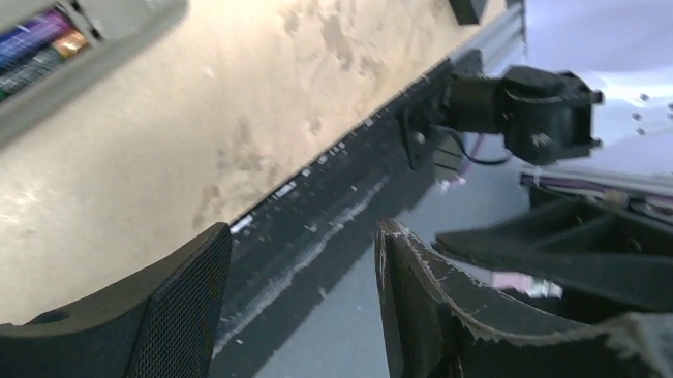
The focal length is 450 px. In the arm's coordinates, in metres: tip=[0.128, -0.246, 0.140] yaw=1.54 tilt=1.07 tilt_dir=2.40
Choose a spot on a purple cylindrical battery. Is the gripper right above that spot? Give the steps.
Purple cylindrical battery: at (31, 34)
Spot straight below the gripper: (120, 178)
Offset right in the picture ≈ -0.044 m
Offset up in the picture ≈ 0.067 m
Picture right, in the arm's axes = (cos(yaw), sin(yaw)) = (cos(1.54), sin(1.54)) = (0.031, 1.000)
Picture up, in the arm's axes = (-sin(yaw), cos(yaw)) = (-1.000, 0.031)
Move = offset right × picture right + offset up × picture up = -0.044 × (0.031, 1.000) + 0.067 × (-1.000, 0.031) = (-0.068, -0.042) m
Target = tip + move = (0.128, -0.246) + (-0.068, -0.042) = (0.060, -0.288) m
Distance to move = √((-0.068)² + (-0.042)²) = 0.080 m
Lined up (within 0.02 m)? 0.080 ≥ 0.02, so no
